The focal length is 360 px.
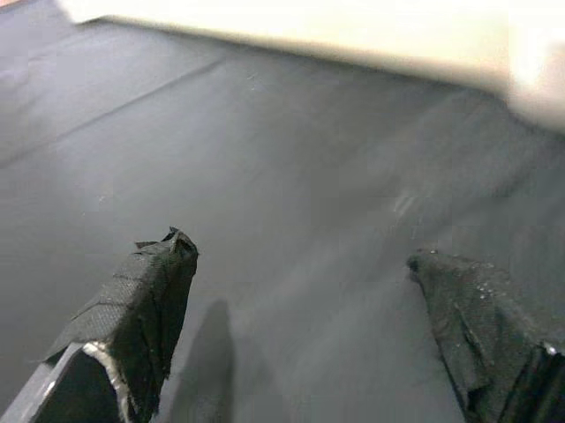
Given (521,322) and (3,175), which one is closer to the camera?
(521,322)

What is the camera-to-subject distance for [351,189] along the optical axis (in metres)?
0.149

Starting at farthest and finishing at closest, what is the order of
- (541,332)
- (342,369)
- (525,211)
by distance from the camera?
1. (525,211)
2. (342,369)
3. (541,332)

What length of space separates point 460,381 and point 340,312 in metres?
0.041

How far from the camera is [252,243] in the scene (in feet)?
0.453

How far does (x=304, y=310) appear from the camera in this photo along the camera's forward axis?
115 mm

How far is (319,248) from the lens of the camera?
0.131 m

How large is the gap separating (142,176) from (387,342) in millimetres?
144

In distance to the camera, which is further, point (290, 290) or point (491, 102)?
point (491, 102)

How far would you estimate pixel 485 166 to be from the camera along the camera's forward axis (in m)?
0.143

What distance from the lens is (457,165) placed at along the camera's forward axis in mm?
147

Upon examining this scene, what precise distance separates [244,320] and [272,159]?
0.274 feet

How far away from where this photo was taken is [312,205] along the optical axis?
0.146 metres

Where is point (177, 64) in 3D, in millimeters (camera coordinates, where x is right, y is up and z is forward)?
(-80, 109, 267)

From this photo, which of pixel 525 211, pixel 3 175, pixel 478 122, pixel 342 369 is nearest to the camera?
pixel 342 369

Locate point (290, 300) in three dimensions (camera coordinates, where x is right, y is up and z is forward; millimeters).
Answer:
(2, -31, 118)

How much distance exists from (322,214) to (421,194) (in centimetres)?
4.0

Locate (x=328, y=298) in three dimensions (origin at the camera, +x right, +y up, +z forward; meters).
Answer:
(0.015, -0.029, 0.116)

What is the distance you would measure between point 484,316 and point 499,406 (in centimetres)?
1.7

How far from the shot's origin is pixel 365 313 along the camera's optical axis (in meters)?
0.110

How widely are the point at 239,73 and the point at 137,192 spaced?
4.41 inches

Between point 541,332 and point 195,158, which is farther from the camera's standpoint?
point 195,158

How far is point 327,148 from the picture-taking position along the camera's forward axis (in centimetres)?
17.1
